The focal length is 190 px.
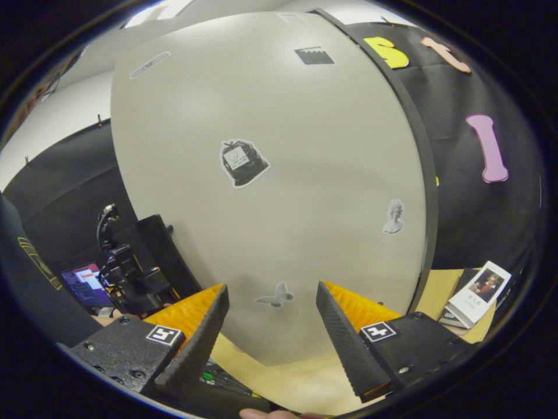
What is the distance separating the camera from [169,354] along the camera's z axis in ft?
0.152

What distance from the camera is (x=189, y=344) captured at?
0.062 m

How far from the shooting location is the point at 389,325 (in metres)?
0.068

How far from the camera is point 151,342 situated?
0.160ft

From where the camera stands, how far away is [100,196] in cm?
52.8

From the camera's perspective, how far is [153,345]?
47 millimetres

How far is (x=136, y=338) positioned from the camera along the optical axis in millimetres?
47

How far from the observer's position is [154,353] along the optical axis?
0.139ft

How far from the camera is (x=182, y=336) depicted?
0.063 m
